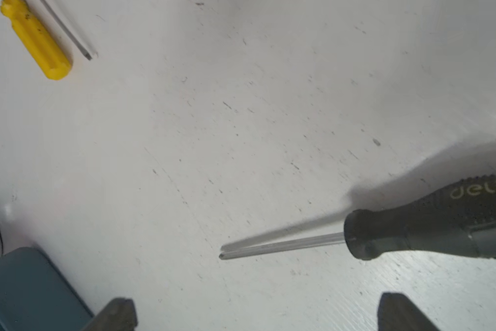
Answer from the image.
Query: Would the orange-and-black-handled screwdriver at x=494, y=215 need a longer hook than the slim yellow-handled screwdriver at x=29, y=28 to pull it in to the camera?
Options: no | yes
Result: no
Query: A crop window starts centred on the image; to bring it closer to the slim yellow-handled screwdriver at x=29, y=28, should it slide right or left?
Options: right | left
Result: left
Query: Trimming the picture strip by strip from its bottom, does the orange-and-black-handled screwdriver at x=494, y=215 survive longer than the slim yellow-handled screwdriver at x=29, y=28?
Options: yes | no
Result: no
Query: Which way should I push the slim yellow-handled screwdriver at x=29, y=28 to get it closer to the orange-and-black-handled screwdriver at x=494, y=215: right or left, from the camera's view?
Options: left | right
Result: right
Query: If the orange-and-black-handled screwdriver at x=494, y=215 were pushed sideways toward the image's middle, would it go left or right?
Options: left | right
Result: left
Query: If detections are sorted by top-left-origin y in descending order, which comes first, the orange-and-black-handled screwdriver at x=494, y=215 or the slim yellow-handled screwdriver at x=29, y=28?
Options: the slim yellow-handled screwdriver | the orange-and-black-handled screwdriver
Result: the orange-and-black-handled screwdriver
